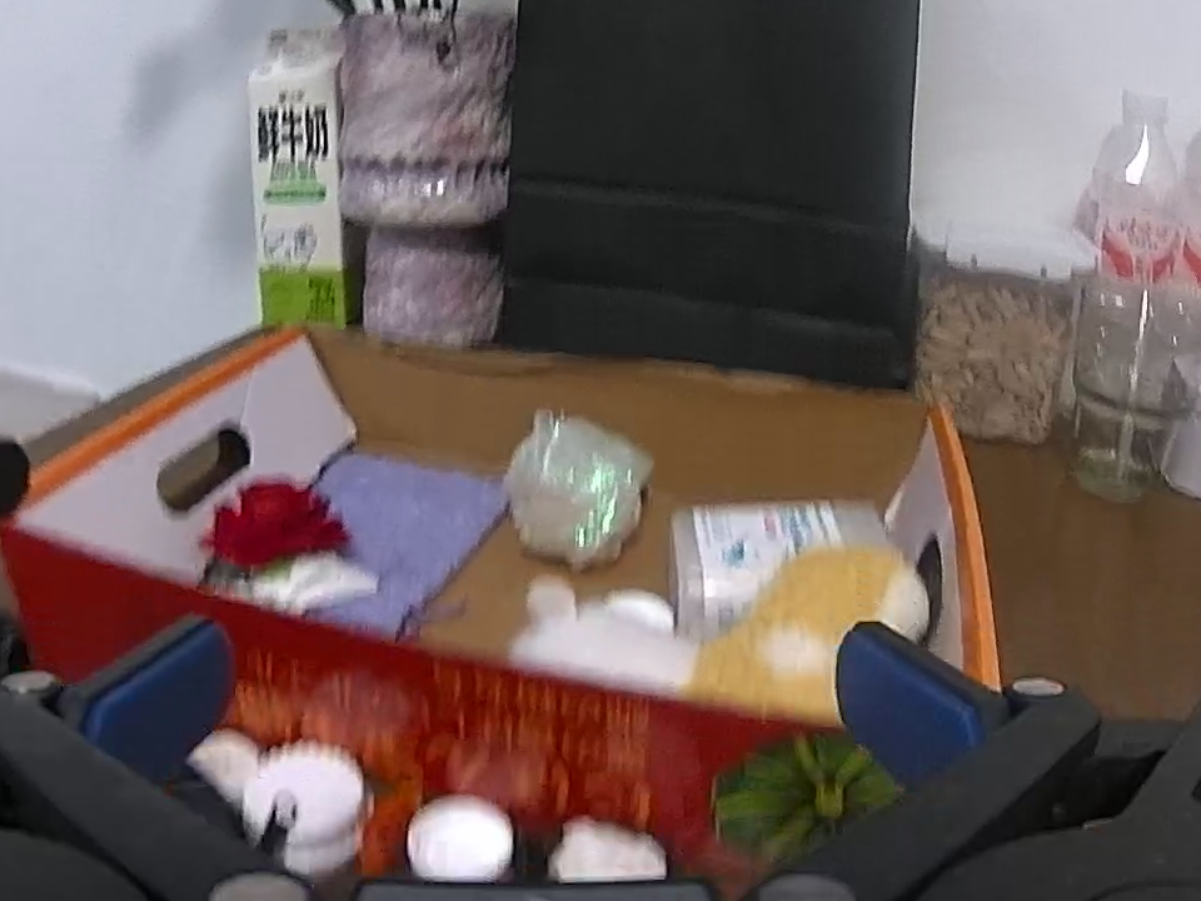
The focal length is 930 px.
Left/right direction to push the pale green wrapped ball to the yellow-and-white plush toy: right.
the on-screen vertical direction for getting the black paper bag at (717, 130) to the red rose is down
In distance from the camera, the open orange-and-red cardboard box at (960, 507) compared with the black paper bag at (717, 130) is closer.
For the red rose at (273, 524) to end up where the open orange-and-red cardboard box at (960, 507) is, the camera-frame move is 25.7 centimetres to the right, 1.1 centimetres up and 4.9 centimetres back.
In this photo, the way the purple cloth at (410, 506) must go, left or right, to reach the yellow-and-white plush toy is right.
